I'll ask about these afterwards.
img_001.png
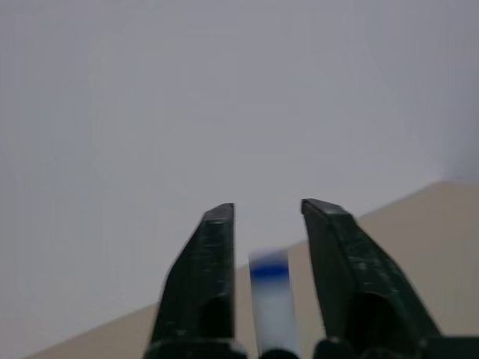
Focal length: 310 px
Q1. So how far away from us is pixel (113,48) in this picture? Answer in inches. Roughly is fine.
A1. roughly 18 inches

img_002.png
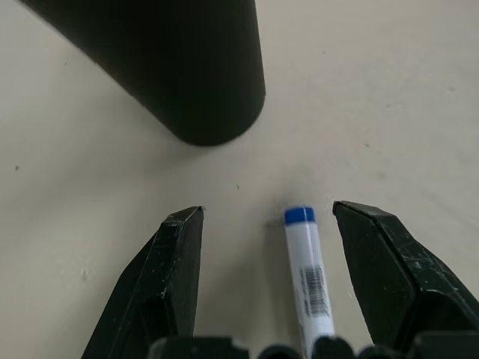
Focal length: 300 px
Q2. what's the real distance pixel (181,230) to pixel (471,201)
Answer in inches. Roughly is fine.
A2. roughly 5 inches

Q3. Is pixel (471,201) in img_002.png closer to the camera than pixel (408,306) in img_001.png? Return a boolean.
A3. false

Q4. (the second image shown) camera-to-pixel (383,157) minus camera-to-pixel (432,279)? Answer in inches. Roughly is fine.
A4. roughly 3 inches

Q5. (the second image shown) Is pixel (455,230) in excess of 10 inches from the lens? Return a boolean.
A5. false

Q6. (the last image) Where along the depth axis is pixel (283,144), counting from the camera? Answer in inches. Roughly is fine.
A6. roughly 6 inches

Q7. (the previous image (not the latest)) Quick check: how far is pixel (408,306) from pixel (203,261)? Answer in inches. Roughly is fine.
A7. roughly 2 inches

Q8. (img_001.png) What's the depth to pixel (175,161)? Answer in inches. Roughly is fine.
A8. roughly 21 inches

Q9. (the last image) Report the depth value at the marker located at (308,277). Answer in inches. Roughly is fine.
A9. roughly 4 inches

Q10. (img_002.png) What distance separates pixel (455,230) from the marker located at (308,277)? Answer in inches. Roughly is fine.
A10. roughly 3 inches

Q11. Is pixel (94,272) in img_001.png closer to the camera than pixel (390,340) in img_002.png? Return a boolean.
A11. false

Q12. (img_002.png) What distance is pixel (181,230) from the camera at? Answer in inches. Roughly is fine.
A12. roughly 3 inches

